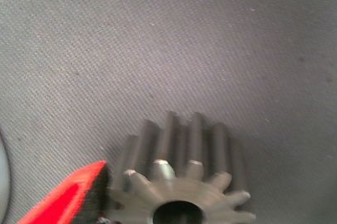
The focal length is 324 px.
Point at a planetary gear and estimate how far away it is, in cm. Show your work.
Position in the image: (181, 213)
Edges: (110, 185), (248, 194)
Size in pixels = √((248 - 110)² + (194 - 185)²) = 138 px
Physical size ≈ 3.4 cm
Depth = focal length × physical size / size in pixels = 324 × 3.4 / 138 = 8.0 cm
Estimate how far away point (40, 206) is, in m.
0.070
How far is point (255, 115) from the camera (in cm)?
10.3
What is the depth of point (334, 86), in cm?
10.0
